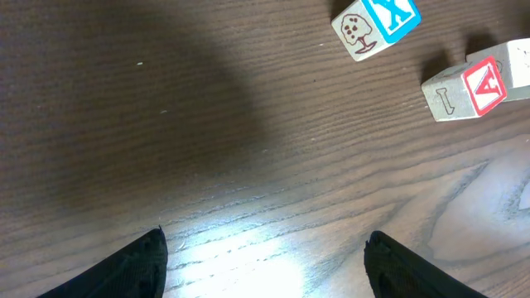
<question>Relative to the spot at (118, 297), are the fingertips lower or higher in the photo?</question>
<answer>higher</answer>
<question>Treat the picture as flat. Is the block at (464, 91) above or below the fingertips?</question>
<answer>above</answer>
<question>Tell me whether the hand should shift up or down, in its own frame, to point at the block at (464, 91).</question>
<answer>up</answer>
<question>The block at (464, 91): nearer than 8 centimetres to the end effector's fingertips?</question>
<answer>nope</answer>
